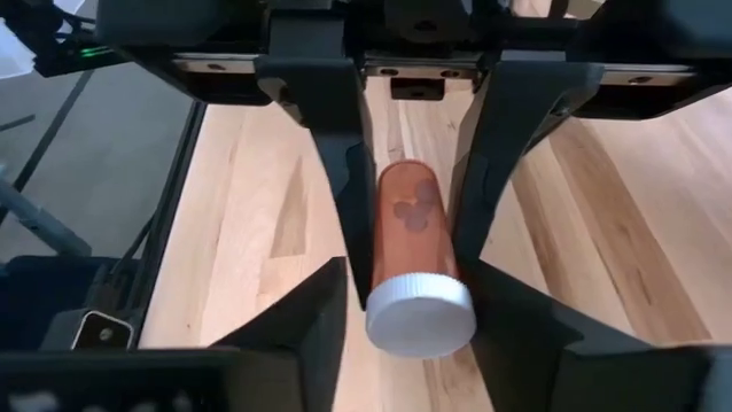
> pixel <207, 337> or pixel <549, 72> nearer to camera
pixel <549, 72>
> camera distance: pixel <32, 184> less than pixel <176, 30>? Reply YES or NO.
NO
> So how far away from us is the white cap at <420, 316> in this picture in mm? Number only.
87
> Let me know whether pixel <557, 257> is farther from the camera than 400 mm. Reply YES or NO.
NO
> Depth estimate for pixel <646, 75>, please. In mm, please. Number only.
105
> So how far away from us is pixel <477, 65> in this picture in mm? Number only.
103
